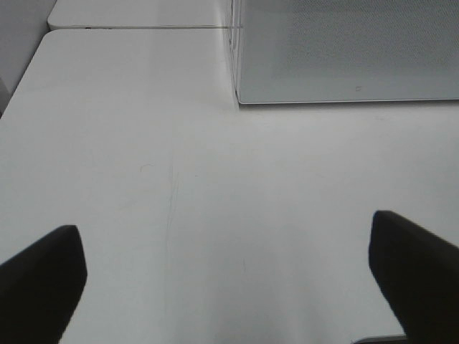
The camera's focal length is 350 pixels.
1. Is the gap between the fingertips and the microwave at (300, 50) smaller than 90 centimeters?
yes
